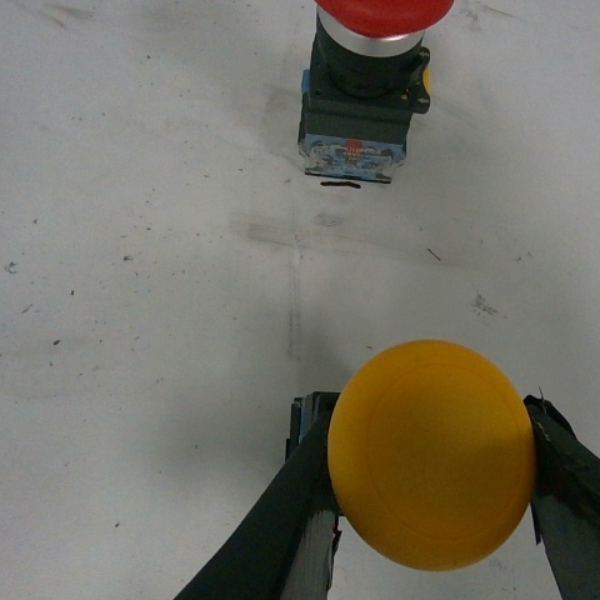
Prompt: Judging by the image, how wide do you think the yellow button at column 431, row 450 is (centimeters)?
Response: 3.5cm

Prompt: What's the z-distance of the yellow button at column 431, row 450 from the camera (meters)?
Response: 0.083m

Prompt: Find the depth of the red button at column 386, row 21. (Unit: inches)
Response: 4.7in

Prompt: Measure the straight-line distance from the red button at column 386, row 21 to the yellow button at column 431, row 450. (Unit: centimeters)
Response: 9.9cm

